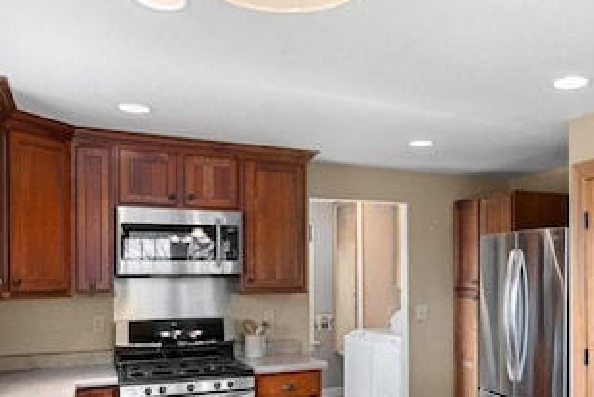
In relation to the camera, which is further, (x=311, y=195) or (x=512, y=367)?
(x=311, y=195)

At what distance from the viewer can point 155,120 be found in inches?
144

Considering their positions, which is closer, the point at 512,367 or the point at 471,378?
the point at 512,367

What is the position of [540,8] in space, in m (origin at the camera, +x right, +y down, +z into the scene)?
(0.79, -0.62, 1.92)

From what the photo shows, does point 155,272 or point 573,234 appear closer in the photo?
point 573,234

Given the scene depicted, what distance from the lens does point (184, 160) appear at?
4.09 metres

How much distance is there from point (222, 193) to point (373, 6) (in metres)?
2.31

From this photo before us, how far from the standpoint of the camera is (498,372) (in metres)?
3.76

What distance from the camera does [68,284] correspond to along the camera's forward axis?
12.4 feet

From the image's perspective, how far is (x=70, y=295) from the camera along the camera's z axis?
12.6 feet

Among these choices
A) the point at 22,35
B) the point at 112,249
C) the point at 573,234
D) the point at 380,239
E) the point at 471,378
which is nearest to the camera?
the point at 22,35

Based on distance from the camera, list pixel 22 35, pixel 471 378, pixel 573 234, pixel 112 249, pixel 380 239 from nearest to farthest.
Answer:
pixel 22 35 < pixel 573 234 < pixel 112 249 < pixel 471 378 < pixel 380 239

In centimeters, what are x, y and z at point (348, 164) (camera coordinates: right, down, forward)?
(42, -25, 480)

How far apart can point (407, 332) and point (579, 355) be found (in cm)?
192

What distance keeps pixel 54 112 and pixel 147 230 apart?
831mm

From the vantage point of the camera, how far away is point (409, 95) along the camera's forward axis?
292cm

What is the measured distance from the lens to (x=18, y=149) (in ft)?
11.8

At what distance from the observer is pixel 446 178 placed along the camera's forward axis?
5.07 m

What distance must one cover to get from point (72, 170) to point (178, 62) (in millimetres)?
1547

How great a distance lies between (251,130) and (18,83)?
119 centimetres

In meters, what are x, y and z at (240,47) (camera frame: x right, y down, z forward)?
(-0.19, -0.56, 2.45)

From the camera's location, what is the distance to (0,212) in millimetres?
3357

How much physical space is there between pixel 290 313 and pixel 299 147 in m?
1.23
